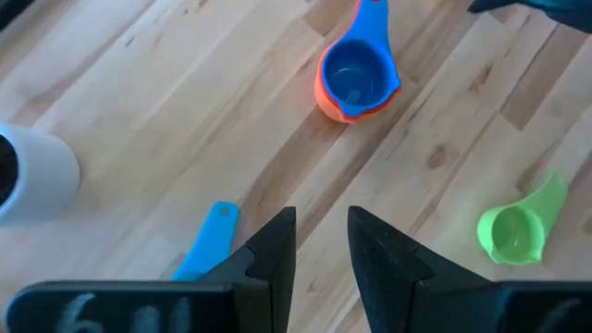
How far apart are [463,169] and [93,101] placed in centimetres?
44.0

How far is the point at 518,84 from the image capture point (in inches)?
15.11

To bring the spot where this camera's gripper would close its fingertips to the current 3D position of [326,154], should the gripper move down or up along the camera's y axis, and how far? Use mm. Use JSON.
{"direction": "up", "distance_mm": 36}

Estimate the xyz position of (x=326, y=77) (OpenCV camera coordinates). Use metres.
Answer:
(0.030, -0.099, 0.323)

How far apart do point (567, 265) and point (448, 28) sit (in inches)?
13.10

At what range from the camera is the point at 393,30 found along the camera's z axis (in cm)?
37.4

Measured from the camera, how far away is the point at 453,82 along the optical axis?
14.77 inches

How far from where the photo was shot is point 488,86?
1.245 feet

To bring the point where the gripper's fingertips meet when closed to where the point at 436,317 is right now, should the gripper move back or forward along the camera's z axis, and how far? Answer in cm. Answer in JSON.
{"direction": "back", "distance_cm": 5.6}

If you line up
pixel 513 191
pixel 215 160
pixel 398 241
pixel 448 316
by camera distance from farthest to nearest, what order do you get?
1. pixel 513 191
2. pixel 215 160
3. pixel 398 241
4. pixel 448 316

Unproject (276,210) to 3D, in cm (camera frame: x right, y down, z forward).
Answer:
(-2.5, 4.7, 34.1)

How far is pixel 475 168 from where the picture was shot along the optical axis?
1.206 feet

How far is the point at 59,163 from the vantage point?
295 mm

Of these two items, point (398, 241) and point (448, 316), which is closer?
point (448, 316)

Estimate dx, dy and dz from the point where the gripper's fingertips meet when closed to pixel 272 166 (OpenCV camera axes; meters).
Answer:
(-0.040, -0.022, 0.235)

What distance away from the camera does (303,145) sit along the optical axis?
0.350 metres

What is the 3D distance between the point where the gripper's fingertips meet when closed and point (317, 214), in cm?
23.8

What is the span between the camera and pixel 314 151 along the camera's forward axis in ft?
1.151

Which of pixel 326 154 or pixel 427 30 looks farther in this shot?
pixel 427 30

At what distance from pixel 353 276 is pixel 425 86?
24.6cm

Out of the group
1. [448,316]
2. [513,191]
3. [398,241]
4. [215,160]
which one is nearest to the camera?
[448,316]

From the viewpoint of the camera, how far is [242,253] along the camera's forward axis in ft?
0.227

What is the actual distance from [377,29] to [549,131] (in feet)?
0.890

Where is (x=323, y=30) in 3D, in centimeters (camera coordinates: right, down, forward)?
(3.1, -16.9, 36.5)

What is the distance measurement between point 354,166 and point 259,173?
0.112 metres

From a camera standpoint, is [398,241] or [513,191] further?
[513,191]

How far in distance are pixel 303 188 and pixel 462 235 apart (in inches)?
7.86
